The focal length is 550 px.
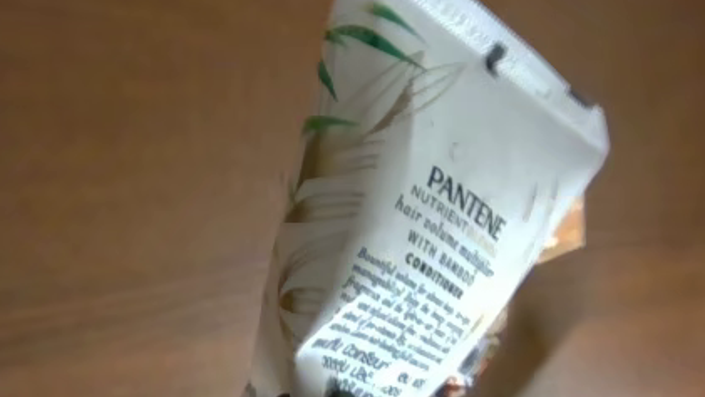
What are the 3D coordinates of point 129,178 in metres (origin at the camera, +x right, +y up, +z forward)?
(-0.129, 0.012, 0.309)

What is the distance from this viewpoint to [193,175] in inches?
12.90

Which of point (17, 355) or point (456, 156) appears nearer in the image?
point (456, 156)

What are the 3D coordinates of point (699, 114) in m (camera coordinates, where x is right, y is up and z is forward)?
(0.356, 0.085, 0.582)

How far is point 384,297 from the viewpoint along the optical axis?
0.09 metres

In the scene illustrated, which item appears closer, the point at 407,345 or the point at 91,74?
the point at 407,345

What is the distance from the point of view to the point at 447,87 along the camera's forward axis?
9.5cm

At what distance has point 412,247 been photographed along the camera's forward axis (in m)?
0.10

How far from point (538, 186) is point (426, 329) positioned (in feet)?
0.12

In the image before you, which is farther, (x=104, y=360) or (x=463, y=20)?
(x=104, y=360)

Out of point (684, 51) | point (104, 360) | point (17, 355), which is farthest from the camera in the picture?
point (684, 51)

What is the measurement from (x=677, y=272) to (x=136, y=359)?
1.849 ft

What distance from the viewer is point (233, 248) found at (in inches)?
13.65

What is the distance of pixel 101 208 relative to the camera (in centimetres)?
30.3

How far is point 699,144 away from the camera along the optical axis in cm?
59.1

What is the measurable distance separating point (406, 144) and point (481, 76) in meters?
0.02

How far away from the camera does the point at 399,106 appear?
90 mm

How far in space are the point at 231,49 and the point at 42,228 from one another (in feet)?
0.49

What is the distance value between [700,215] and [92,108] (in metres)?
0.62

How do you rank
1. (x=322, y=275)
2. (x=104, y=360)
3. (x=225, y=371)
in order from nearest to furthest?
1. (x=322, y=275)
2. (x=104, y=360)
3. (x=225, y=371)

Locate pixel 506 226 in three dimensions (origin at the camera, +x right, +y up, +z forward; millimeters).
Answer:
(30, -6, 107)

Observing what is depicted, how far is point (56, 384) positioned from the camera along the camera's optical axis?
0.989 ft

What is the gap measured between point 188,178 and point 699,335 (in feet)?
2.06
